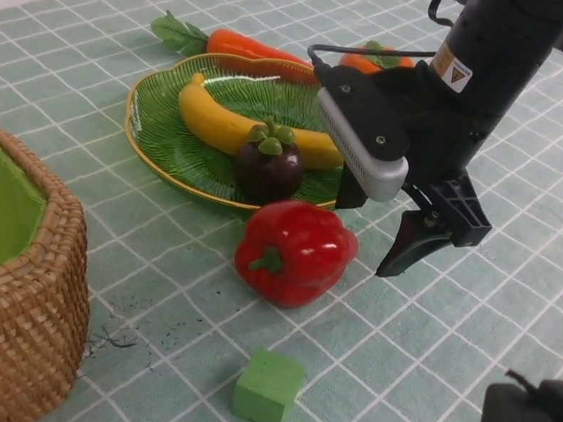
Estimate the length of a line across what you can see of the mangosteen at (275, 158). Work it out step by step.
Physical span ≈ 5.8 cm
Edge pixels: (234, 168), (299, 153)
Span in the image = √((299 − 234)² + (168 − 153)²) = 67 px
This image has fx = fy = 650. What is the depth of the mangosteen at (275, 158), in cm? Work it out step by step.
Distance = focal length × physical span ÷ span in the image = 650 × 5.8 ÷ 67 = 56.3 cm
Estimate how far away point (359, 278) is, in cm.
55.5
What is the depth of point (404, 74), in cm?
40.9
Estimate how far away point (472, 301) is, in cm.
55.7
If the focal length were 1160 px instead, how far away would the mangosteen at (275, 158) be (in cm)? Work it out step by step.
Distance = focal length × physical span ÷ span in the image = 1160 × 5.8 ÷ 67 = 100.4 cm
